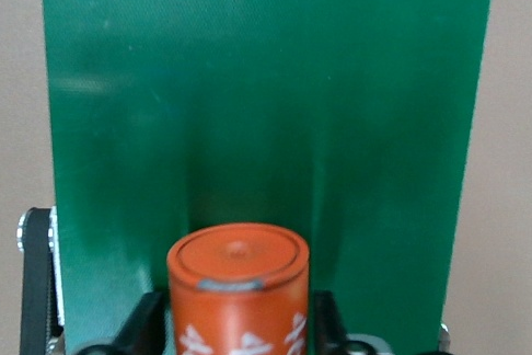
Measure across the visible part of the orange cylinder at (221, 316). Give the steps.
Physical size: about 4.1 cm
Endpoints: (172, 316), (307, 316)
Size in the image = 307 - 172 = 135 px
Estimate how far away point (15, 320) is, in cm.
22.7
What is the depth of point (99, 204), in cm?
14.8
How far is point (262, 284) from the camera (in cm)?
11.8
